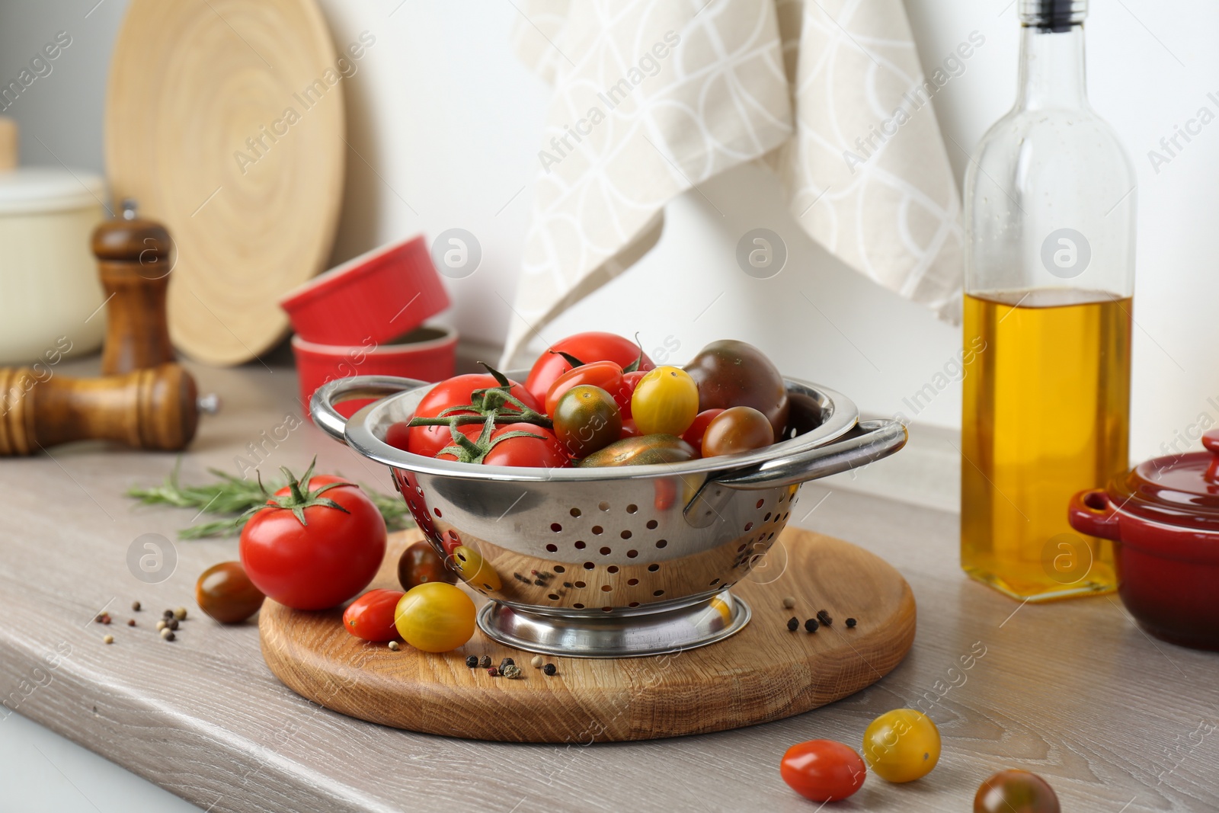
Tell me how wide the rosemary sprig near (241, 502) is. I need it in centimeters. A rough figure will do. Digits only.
3
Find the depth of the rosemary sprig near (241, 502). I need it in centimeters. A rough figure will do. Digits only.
107
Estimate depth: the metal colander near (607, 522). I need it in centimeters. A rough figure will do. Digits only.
77
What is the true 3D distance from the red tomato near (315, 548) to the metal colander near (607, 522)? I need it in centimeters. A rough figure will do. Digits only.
16
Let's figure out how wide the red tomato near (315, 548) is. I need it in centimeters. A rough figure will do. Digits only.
7
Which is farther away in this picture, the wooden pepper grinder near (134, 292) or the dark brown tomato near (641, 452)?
wooden pepper grinder
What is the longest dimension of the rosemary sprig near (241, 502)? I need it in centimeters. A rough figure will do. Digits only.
17
